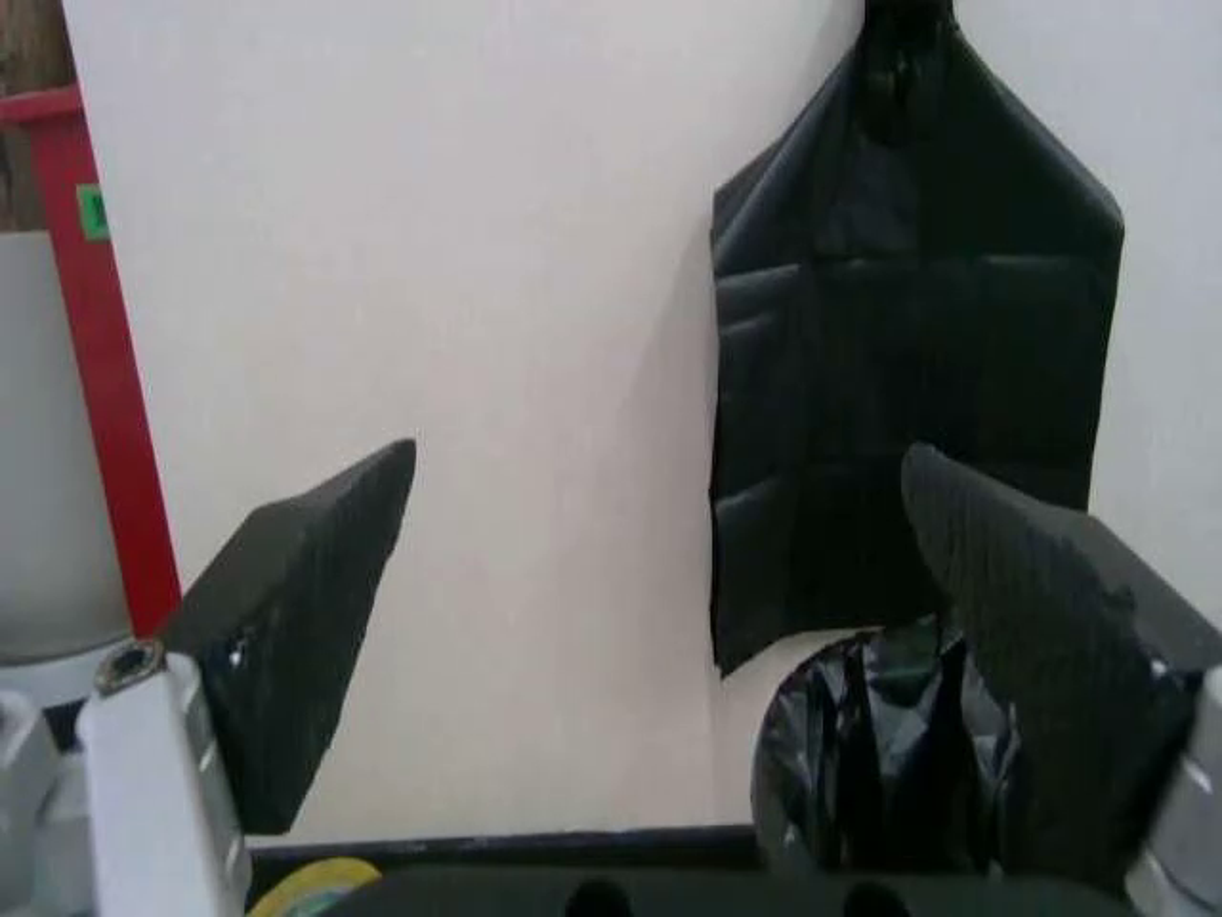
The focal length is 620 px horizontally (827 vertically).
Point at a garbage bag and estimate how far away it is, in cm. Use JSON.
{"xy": [919, 249], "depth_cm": 45.9}
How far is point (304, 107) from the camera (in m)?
0.466
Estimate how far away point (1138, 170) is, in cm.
46.7
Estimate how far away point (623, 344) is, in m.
0.503
